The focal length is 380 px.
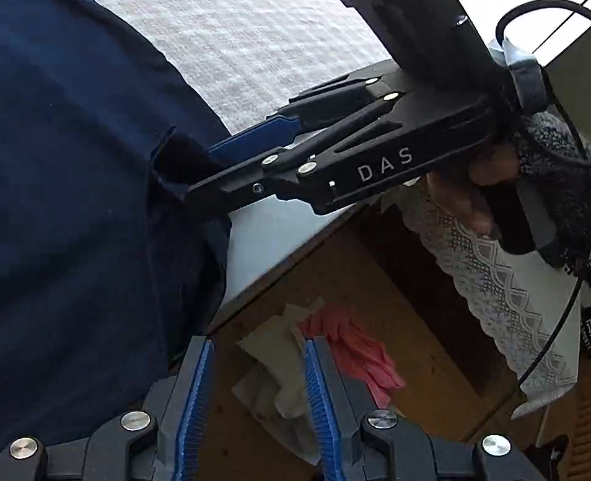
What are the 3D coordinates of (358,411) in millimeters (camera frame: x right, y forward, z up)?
(15, 82, -39)

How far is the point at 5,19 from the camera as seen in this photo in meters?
0.208

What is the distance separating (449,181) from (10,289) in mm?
225

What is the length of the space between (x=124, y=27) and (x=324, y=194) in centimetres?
24.5

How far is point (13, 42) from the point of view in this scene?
0.667 feet

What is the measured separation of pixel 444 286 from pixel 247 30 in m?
0.713

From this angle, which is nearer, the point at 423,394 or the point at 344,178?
the point at 344,178

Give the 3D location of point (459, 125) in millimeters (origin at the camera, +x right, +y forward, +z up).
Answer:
(69, 144, 48)

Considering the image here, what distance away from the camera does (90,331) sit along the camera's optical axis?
16.1 cm

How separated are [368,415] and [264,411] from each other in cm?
54.0

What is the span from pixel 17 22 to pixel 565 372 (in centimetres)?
109.7

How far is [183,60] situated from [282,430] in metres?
0.543

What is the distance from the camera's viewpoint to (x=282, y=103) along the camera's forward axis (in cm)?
31.7

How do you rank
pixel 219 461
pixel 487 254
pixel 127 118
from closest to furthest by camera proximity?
1. pixel 127 118
2. pixel 219 461
3. pixel 487 254

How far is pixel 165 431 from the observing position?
71 millimetres

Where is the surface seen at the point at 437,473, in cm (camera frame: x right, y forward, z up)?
(2.9, 6.2, -4.6)

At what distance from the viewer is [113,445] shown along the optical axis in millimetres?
63

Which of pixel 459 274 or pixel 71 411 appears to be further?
pixel 459 274

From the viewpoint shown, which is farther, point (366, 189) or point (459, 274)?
point (459, 274)

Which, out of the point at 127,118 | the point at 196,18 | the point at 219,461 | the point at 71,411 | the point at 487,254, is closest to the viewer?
the point at 71,411

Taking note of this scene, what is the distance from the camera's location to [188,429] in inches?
2.92

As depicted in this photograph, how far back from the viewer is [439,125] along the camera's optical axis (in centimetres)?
14.4

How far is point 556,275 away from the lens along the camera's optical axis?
2.738ft
